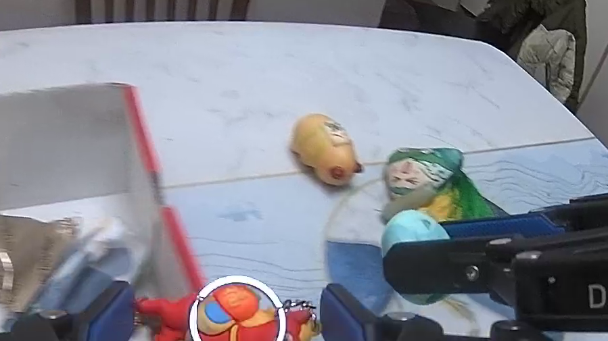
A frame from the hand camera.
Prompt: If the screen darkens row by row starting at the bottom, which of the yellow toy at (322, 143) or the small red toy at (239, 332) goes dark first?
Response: the small red toy

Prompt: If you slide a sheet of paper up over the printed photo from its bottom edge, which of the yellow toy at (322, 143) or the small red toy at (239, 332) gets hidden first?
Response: the small red toy

